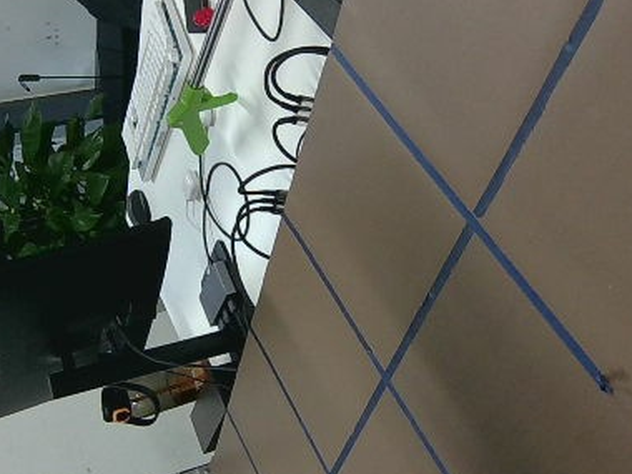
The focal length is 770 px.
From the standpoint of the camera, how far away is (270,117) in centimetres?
106.3

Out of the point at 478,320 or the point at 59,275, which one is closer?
the point at 478,320

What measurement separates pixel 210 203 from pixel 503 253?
31.37 inches

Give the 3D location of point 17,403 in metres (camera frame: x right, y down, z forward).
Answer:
(-0.508, 0.284, 1.288)

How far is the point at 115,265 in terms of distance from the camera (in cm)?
110.8

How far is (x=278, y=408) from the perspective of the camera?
42.31 inches

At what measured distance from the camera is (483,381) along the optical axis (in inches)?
26.29

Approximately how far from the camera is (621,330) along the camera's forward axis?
1.733ft

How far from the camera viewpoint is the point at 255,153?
1127 mm

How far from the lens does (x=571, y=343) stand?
1.869 ft

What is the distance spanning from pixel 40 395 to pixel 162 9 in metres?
0.688

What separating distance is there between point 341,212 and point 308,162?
3.02 inches

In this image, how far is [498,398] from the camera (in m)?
0.655

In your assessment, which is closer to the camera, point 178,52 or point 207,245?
point 178,52

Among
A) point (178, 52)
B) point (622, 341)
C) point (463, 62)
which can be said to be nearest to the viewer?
point (622, 341)

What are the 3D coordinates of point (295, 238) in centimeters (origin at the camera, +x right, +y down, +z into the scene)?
(-2.5, 0.2, 91.3)

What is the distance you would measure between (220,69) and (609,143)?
768 mm

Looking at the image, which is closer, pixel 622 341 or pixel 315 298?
pixel 622 341

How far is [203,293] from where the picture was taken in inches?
55.10

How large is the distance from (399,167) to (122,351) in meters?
0.740

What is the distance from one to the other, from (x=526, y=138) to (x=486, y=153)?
1.71 inches

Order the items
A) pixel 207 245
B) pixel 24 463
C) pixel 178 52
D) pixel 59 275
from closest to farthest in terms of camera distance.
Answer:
1. pixel 59 275
2. pixel 178 52
3. pixel 207 245
4. pixel 24 463

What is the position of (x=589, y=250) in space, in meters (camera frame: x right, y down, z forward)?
(0.182, 0.009, 0.534)
